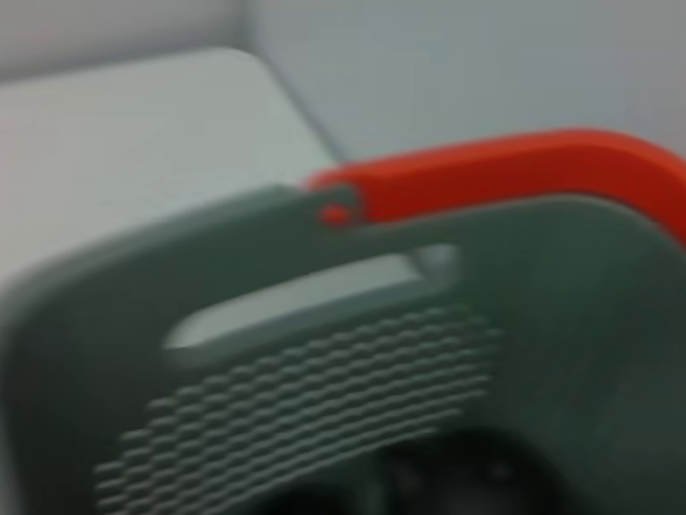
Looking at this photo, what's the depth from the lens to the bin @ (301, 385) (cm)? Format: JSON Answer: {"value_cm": 41.6}
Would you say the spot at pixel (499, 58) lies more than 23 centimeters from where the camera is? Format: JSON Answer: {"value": true}
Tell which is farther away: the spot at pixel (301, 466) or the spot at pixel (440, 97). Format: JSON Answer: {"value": "spot at pixel (440, 97)"}
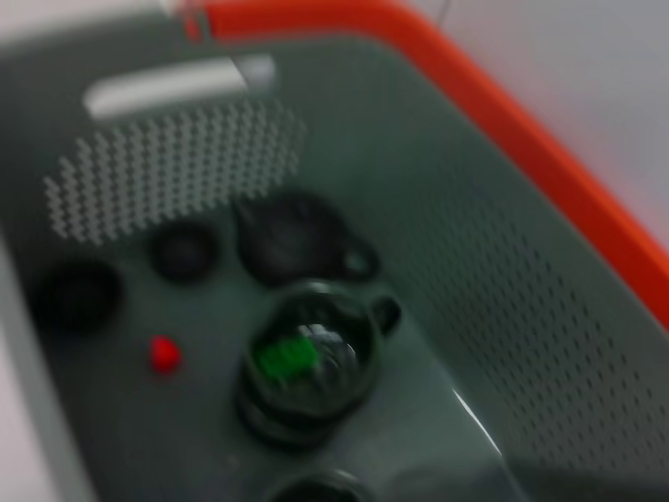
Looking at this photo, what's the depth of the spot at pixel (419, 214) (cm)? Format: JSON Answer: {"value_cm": 42.2}
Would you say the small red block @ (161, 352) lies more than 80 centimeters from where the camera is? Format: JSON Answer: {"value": false}
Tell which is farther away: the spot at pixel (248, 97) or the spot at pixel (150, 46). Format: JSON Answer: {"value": "spot at pixel (248, 97)"}
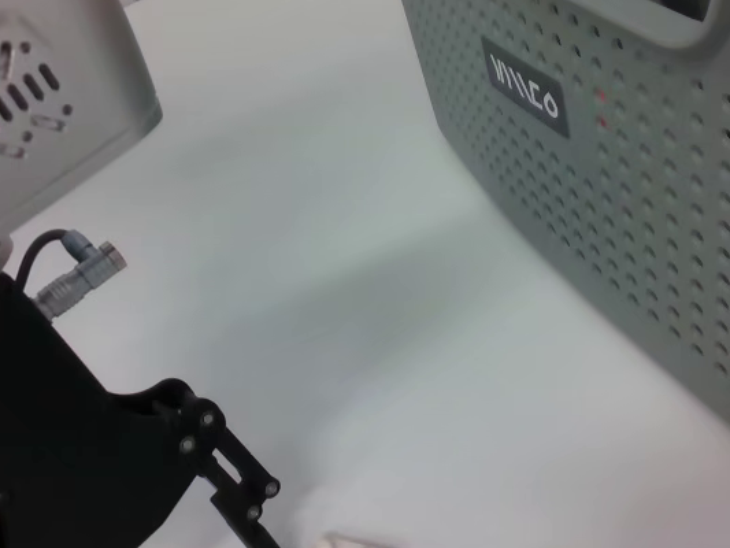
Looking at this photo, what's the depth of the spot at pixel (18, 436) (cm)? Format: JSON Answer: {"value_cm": 21.1}
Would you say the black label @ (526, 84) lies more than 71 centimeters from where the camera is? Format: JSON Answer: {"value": false}
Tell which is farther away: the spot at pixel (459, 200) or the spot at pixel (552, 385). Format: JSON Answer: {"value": "spot at pixel (459, 200)"}
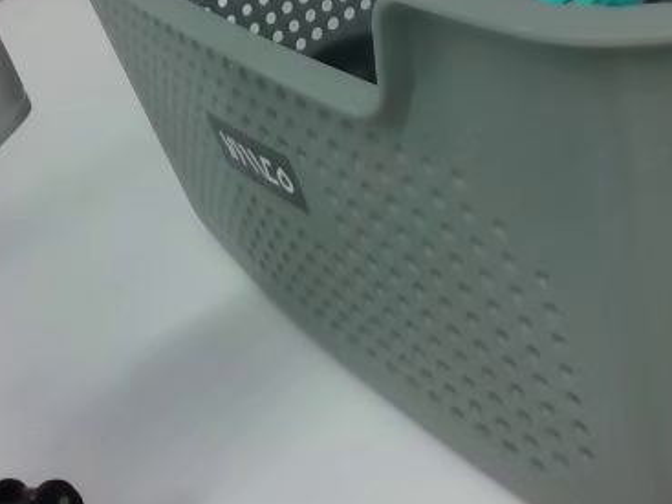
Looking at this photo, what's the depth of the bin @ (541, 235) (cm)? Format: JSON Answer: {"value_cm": 23.8}
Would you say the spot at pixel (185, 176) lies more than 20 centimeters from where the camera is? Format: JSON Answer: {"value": true}
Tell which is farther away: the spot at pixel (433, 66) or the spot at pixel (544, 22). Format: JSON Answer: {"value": "spot at pixel (433, 66)"}
